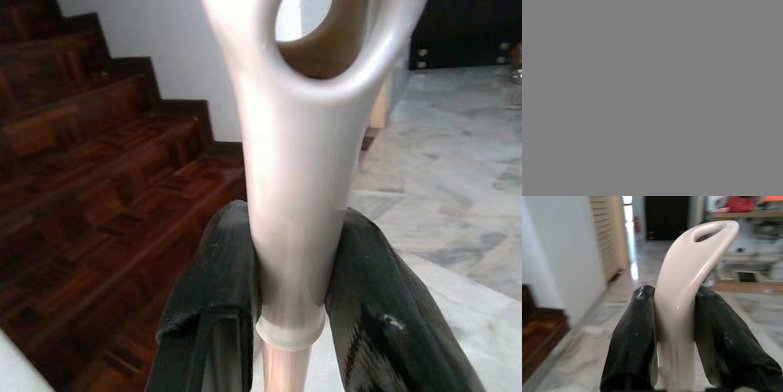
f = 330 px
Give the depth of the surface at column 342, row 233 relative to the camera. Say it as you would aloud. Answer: Eighty-five millimetres
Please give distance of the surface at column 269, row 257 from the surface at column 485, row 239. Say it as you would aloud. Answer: One thousand three hundred thirty-five millimetres
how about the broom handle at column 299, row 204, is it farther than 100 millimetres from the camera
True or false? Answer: False
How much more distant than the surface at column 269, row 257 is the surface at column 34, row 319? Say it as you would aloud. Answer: Six hundred eighty-seven millimetres
